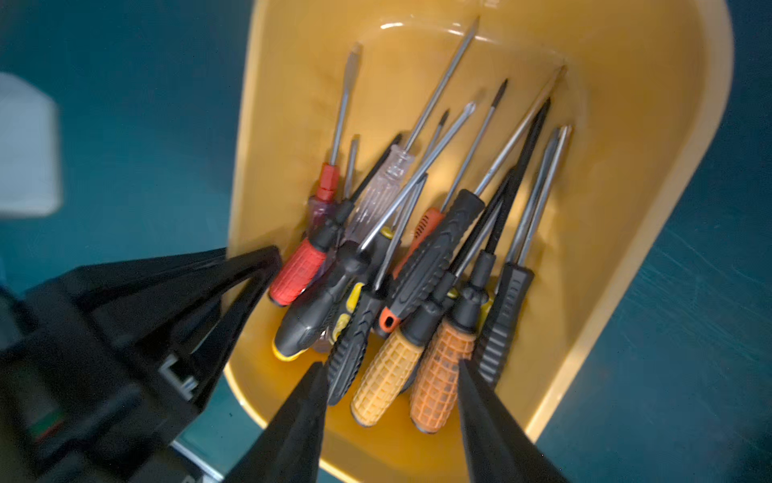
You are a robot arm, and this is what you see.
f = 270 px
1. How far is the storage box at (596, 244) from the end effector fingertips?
About 9.5 cm
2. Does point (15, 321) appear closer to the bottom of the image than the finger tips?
No
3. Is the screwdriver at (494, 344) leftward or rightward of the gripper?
Right
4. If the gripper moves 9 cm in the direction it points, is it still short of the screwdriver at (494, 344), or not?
No
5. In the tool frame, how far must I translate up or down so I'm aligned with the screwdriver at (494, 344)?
2.1 cm down
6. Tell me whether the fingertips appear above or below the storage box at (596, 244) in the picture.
Below
